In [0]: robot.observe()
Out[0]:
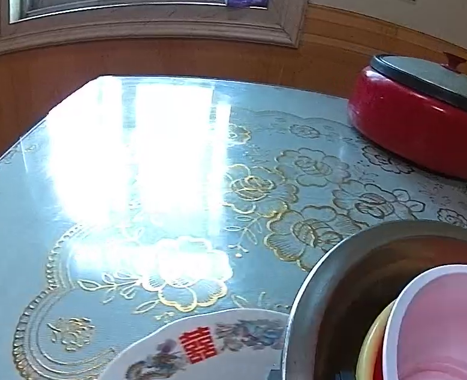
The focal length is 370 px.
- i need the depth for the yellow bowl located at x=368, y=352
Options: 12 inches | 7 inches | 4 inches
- 4 inches
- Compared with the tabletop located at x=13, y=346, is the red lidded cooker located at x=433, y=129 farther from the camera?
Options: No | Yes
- Yes
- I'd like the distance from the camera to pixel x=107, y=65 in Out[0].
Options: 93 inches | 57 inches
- 57 inches
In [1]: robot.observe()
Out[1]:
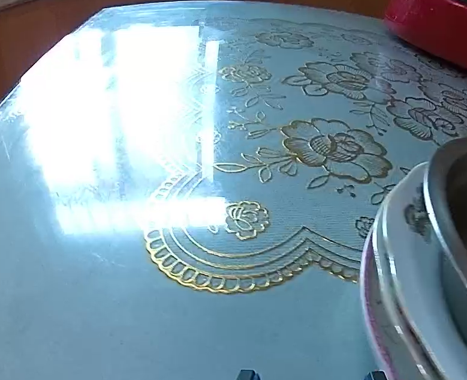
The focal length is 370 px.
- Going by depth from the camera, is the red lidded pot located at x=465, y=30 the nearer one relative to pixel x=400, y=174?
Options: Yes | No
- No
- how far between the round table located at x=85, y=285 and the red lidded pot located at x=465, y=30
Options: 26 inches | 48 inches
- 26 inches
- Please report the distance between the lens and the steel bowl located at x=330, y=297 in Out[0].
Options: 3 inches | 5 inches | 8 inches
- 5 inches
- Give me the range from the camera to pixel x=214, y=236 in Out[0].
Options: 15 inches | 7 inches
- 15 inches
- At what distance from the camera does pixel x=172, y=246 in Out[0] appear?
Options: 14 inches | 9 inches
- 14 inches
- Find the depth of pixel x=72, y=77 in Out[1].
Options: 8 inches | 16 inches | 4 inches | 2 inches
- 16 inches
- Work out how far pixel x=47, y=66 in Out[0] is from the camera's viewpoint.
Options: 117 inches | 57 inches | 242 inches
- 57 inches
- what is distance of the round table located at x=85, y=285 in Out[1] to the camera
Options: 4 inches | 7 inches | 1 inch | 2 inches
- 7 inches
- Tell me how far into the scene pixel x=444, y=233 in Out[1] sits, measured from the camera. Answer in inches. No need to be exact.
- 4 inches.
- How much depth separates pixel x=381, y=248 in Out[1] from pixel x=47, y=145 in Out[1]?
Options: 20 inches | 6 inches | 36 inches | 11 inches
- 6 inches
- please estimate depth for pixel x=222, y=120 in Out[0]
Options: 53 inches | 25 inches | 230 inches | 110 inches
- 25 inches
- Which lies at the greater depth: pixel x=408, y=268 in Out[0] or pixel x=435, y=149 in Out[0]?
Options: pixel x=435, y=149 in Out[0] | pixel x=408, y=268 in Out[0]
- pixel x=435, y=149 in Out[0]
